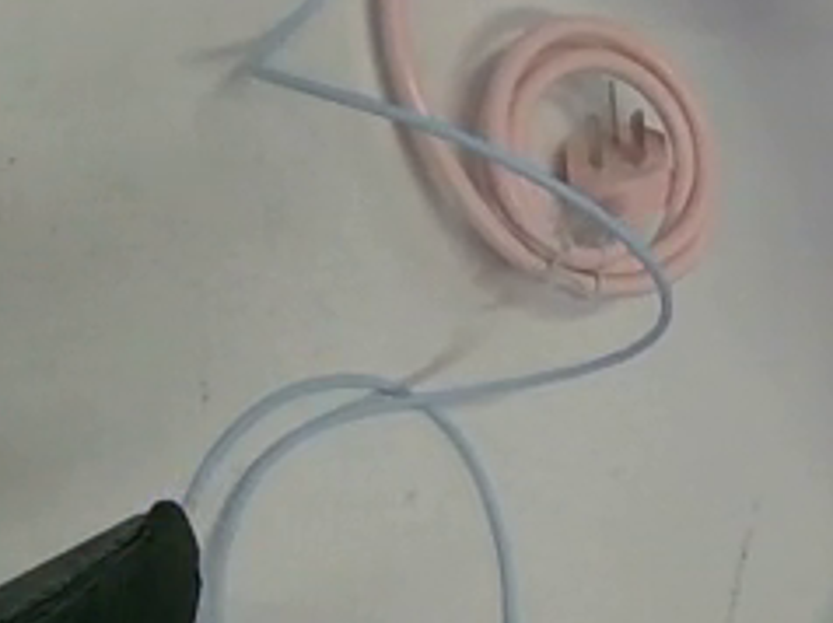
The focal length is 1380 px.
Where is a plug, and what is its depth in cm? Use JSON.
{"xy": [610, 162], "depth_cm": 47.3}
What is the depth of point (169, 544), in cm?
14.3
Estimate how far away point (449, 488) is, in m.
0.399
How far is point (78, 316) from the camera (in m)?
0.305
